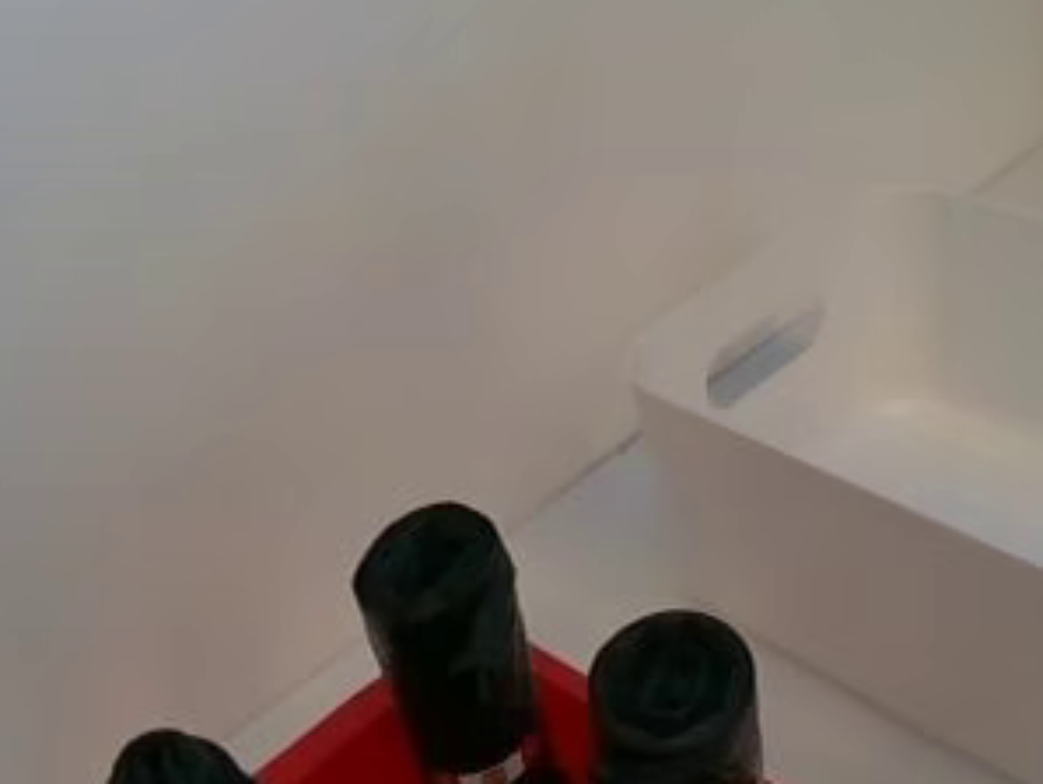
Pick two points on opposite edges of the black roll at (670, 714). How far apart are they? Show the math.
Real span ≈ 3.8 cm
Edge pixels: (593, 714), (754, 714)
Span in pixels = 754 - 593 = 161 px
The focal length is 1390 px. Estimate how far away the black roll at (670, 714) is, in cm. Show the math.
Depth = focal length * real span / span in pixels = 1390 * 3.8 / 161 = 32.8 cm
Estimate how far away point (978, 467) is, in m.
0.629
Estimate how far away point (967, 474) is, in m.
0.625
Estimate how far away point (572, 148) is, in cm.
57.7
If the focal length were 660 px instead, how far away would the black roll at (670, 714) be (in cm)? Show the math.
Depth = focal length * real span / span in pixels = 660 * 3.8 / 161 = 15.6 cm
